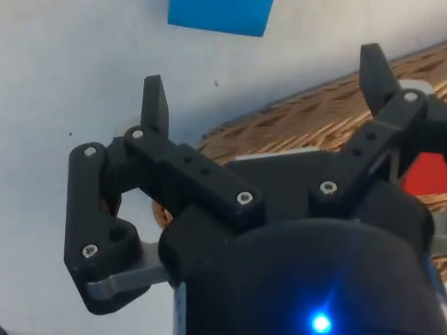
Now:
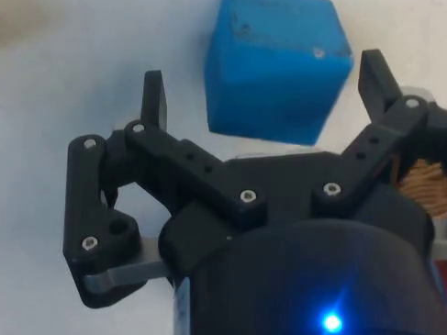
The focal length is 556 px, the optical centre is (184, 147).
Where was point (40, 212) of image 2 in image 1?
[36, 130]
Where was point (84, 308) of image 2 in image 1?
hidden
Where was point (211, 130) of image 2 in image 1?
[169, 23]
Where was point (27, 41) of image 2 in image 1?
out of view
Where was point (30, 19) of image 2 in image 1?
out of view
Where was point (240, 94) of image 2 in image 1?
out of view
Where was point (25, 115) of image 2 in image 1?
[16, 29]
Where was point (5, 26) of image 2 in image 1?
out of view
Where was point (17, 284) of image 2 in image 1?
[21, 205]
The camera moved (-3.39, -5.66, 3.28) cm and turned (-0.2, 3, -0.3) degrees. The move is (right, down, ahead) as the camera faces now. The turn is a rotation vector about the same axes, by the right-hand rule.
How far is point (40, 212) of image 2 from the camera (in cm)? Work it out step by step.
In image 1: (36, 130)
Lens distortion: small
Corrected for the turn = (36, 130) rotated by (0.2, -3, 0.3) degrees = (4, 127)
Shift in y = 127 − 212 = -85 px
Pixels from centre = 127 − 147 = -20 px
Depth = (focal length × move down − pixels from centre × move ahead) / shift = (556 × (-5.66) − (-20) × 3.28) / (-85) = (-3146.96 − (-65.6)) / (-85) = -3081.36 / (-85) = 36.3 cm
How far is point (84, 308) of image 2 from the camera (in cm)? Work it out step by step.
In image 1: hidden, so can't triangulate
Depth by eye ≈ 44.7 cm
